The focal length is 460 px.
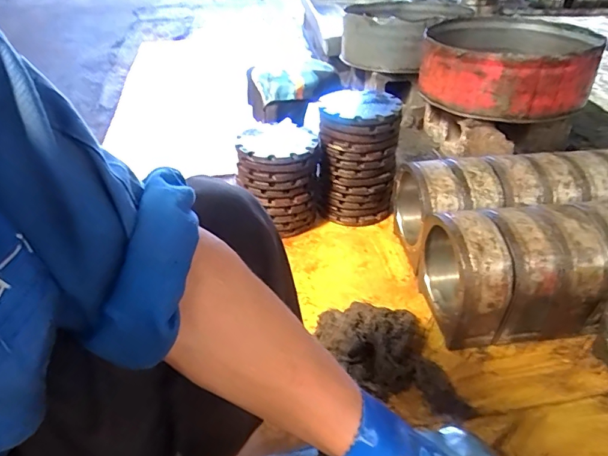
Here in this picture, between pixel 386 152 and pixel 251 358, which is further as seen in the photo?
pixel 386 152

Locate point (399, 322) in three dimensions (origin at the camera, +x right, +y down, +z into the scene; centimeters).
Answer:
(19.1, 19.0, 90.2)

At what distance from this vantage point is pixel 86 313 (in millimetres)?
285

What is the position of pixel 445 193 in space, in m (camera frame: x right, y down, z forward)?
(0.312, -0.076, 0.997)

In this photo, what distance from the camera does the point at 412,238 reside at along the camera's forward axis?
1172mm

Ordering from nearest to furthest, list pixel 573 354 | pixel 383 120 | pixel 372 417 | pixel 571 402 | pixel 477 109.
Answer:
pixel 372 417, pixel 571 402, pixel 573 354, pixel 383 120, pixel 477 109

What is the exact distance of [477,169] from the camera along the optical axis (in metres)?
1.028

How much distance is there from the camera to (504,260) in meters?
0.811

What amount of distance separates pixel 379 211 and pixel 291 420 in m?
0.978

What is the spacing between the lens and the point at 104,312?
0.278 m

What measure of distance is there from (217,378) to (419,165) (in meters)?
0.846

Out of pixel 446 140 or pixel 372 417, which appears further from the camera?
pixel 446 140

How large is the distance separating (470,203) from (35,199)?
0.908 m

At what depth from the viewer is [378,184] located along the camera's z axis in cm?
121.8

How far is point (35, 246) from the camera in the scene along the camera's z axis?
25.5 centimetres

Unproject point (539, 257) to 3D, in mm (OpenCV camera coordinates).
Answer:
(429, 54, 812)

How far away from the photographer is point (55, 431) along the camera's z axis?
34.9 cm

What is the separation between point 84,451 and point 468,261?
665 millimetres

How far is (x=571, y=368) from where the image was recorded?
0.859m

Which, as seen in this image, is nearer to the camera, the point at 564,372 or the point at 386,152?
the point at 564,372

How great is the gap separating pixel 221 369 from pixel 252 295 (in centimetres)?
5.8

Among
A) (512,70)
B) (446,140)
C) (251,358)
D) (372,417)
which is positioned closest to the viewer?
(251,358)

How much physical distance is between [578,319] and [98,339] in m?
0.888
